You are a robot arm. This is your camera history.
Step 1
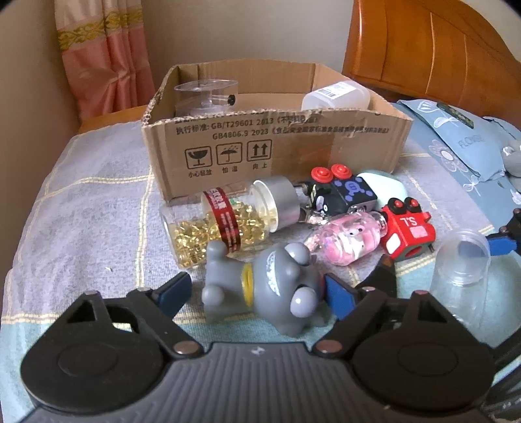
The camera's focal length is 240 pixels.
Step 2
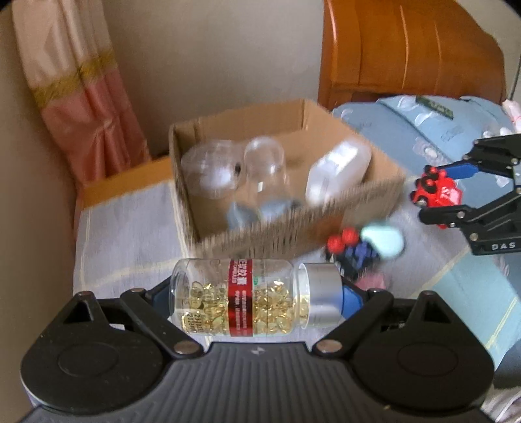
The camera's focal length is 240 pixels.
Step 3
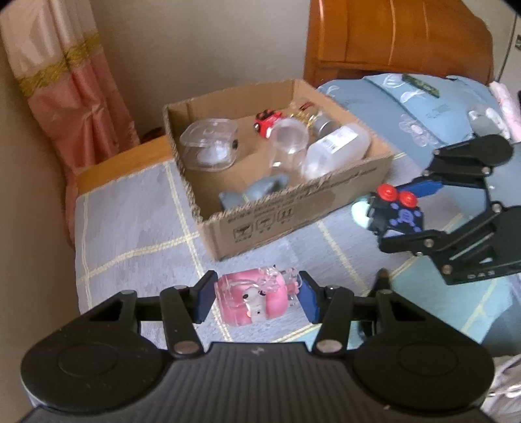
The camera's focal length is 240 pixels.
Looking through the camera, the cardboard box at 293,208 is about 9.7 in away.
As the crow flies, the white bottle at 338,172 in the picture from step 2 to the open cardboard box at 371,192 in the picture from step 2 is 1.6 in.
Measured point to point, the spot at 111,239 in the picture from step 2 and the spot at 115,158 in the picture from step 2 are 14.5 in apart.
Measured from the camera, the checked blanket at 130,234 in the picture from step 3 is 10.8 in away.
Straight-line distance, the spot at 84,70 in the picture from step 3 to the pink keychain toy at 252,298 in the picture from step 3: 23.4 in.
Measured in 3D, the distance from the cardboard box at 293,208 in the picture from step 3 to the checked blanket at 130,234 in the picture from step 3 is 7.8 in.
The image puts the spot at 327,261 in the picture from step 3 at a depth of 10.4 in.
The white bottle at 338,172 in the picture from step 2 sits 9.7 in from the camera.
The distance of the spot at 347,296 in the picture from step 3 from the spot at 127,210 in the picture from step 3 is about 11.8 in.
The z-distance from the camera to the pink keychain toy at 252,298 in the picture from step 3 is 5.1 in.
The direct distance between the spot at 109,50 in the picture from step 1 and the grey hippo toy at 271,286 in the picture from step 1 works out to 25.3 in.
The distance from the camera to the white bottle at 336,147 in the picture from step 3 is 10.3 in.
